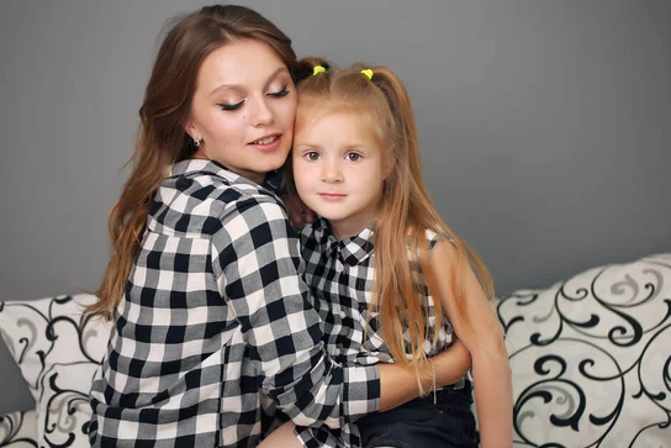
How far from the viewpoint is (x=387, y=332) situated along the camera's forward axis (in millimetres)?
1259

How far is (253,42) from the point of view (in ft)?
4.16

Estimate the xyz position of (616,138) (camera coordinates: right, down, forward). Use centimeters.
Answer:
(80, -24, 187)

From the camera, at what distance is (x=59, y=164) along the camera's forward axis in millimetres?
1767

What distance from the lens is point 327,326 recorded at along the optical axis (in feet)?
4.38

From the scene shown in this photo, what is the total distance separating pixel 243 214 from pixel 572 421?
946 mm

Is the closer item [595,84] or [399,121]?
[399,121]

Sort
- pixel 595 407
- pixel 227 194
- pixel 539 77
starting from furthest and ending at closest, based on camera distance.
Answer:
pixel 539 77 → pixel 595 407 → pixel 227 194

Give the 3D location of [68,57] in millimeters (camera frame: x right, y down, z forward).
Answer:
(-681, -425, 1707)

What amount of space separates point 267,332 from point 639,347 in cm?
99

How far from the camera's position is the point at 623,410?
5.01 ft

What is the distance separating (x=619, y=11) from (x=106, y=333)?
1615 mm

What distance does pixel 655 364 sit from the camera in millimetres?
1573

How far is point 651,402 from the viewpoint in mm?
1523

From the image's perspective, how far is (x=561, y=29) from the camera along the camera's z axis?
180 centimetres

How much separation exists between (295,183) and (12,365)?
1.09 meters

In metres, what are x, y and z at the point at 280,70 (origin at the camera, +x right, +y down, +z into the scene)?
(-0.11, -0.29, 1.28)

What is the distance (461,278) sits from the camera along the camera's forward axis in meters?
1.24

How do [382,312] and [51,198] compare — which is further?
[51,198]

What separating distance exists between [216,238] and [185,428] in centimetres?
36

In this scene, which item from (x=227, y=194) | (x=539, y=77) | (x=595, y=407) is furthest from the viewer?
(x=539, y=77)

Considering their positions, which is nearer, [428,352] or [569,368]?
[428,352]

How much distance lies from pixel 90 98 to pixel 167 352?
833mm
